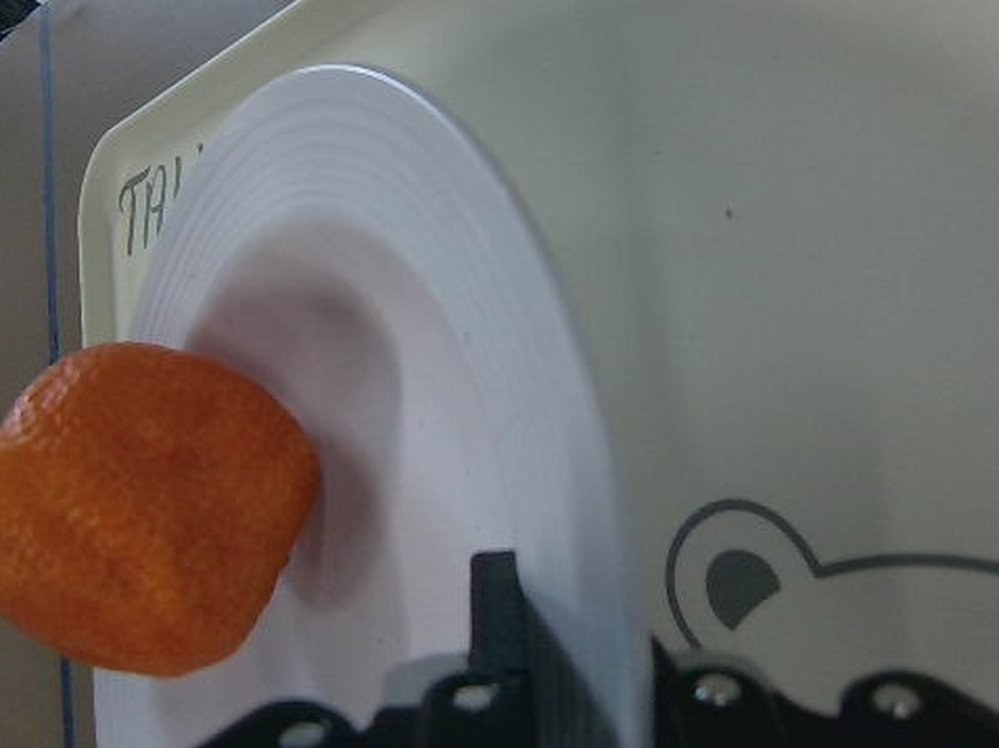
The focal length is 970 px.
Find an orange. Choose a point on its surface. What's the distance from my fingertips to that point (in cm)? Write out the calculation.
Where the fingertips would meet: pixel (548, 621), depth ~ 16.0 cm
Orange: pixel (143, 496), depth ~ 22.9 cm
Ahead = object depth - fingertip depth = 22.9 - 16.0 = 6.9 cm
Right of the fingertips ~ -9.1 cm
Down from the fingertips ~ -0.4 cm
Total distance = sqrt(ahead**2 + right**2 + down**2) = sqrt(6.9**2 + (-9.1)**2 + (-0.4)**2) = 11.4 cm
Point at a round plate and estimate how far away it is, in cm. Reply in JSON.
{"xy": [347, 255], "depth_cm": 20.8}
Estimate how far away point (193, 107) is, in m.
0.35
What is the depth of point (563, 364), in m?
0.13
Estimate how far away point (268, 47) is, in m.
0.31
